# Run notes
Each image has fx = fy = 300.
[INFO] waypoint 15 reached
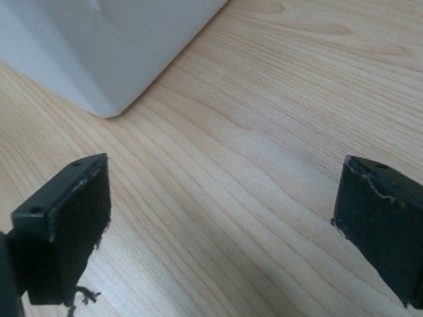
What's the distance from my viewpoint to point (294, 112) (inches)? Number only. 6.6
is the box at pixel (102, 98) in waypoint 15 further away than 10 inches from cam No.
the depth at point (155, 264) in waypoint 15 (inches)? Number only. 5.5
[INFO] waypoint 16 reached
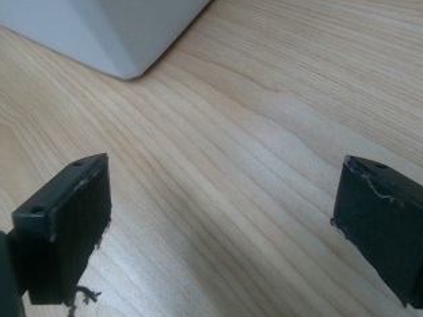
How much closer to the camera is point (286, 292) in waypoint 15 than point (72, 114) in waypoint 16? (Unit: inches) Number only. 2.1
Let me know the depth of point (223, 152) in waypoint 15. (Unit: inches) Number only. 6.5
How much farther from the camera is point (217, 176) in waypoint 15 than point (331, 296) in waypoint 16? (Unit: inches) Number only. 2.0
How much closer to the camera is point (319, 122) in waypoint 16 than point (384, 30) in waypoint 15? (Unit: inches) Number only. 1.9
